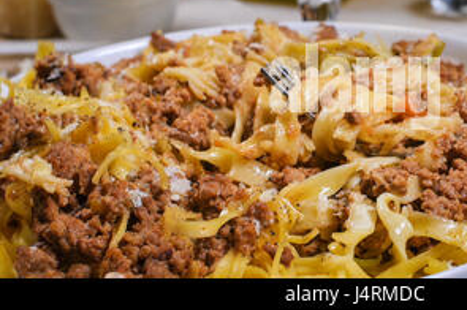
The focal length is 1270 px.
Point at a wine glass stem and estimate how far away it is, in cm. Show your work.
Pixel: (318, 2)
Edge pixels: (298, 2), (341, 2)
Size in pixels = 341 − 298 = 43 px
Actual size ≈ 2.6 cm
Distance = focal length × actual size / size in pixels = 1270 × 2.6 / 43 = 76.8 cm
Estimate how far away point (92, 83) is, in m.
0.623
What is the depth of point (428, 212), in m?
0.523
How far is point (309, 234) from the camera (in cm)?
52.2
